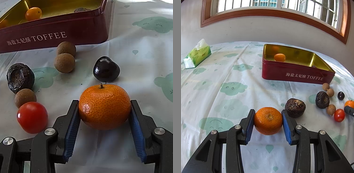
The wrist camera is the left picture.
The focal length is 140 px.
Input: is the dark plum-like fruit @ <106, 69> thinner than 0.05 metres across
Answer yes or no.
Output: yes
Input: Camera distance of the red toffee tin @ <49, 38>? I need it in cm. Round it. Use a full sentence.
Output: The z-distance from the camera to the red toffee tin @ <49, 38> is 20 centimetres.
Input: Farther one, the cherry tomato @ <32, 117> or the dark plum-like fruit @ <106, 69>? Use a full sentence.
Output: Comparing how far the cherry tomato @ <32, 117> and the dark plum-like fruit @ <106, 69> are from the camera, the farther is the dark plum-like fruit.
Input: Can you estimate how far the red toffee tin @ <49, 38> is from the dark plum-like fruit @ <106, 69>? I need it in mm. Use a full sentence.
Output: Taking depth into account, the dark plum-like fruit @ <106, 69> and the red toffee tin @ <49, 38> are 112 millimetres apart.
